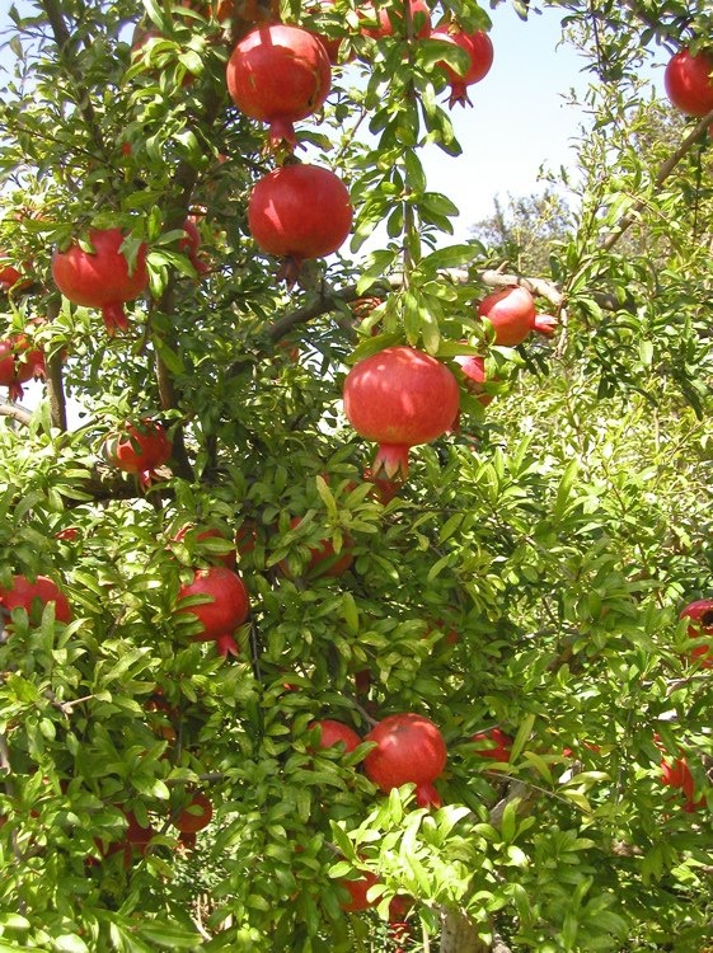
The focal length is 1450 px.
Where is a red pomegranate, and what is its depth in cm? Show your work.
Position in the image: (399, 403)
Opposite edges: (378, 474), (414, 348)
Size in pixels = √((414 − 378)² + (474 − 348)²) = 131 px
Physical size ≈ 10.7 cm
Distance = focal length × physical size ÷ size in pixels = 1450 × 10.7 ÷ 131 = 118.4 cm
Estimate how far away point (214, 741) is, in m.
1.418
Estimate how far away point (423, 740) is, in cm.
135.7
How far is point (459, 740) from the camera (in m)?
1.524
